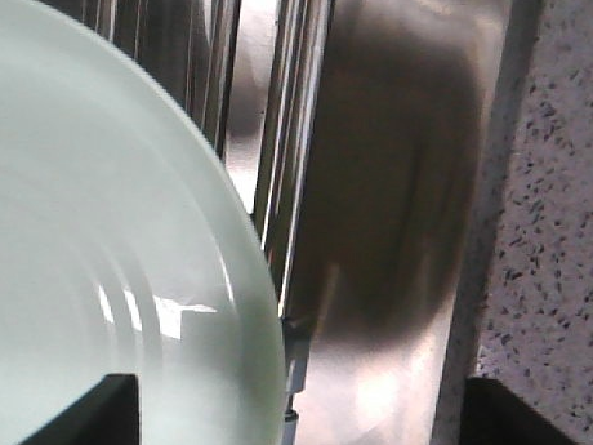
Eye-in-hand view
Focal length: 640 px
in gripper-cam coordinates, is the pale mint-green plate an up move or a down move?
up

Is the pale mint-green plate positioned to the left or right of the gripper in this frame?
left

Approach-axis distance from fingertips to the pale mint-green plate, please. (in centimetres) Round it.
6 centimetres

